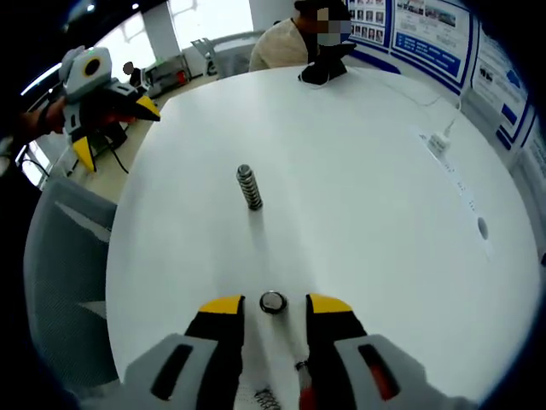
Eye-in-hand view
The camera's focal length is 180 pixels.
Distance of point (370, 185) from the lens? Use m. About 0.198 m.
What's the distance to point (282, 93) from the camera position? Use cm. About 34.7 cm from the camera.
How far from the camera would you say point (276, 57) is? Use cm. Its depth is about 58.1 cm.
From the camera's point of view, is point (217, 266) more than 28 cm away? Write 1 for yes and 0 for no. 0
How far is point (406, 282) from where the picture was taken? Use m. About 0.136 m from the camera.
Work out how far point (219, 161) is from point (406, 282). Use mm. Looks like 278 mm.
